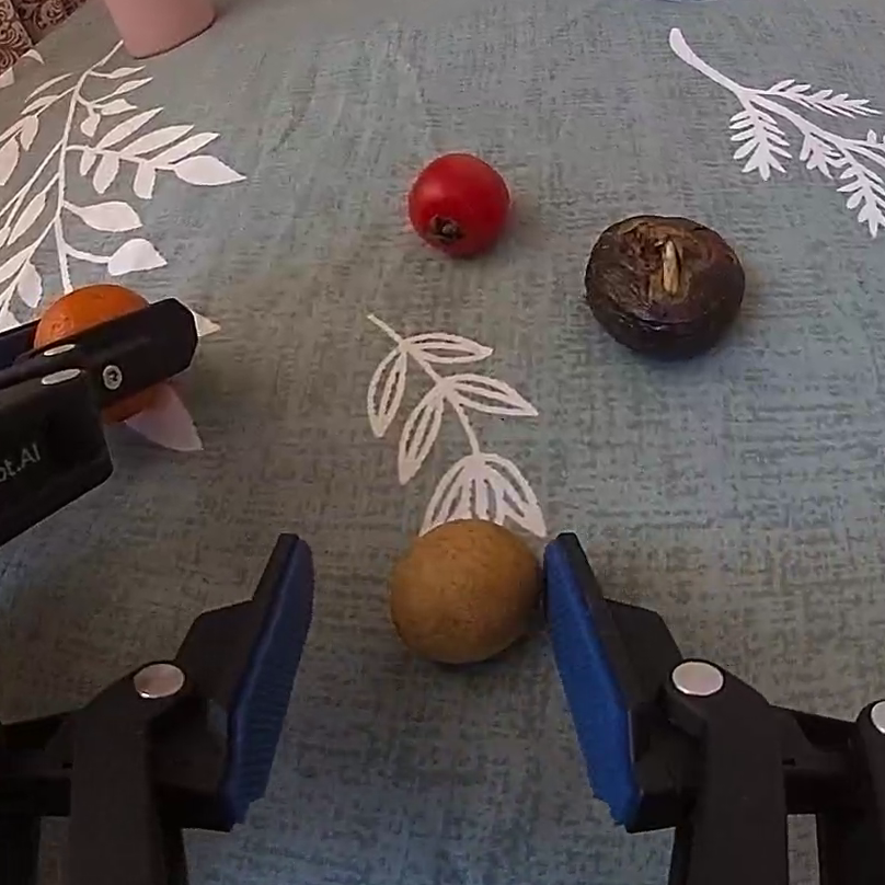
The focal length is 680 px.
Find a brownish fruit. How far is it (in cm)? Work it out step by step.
Position in the image: (469, 578)
Edge pixels: (464, 519), (464, 663)
Size in pixels = 663 - 519 = 144 px
True size ~ 2.6 cm
Depth = focal length * true size / size in pixels = 680 * 2.6 / 144 = 12.3 cm
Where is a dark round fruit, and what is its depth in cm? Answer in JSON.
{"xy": [663, 282], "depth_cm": 14.3}
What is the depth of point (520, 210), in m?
0.200
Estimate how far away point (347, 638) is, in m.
0.129
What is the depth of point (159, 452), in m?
0.170
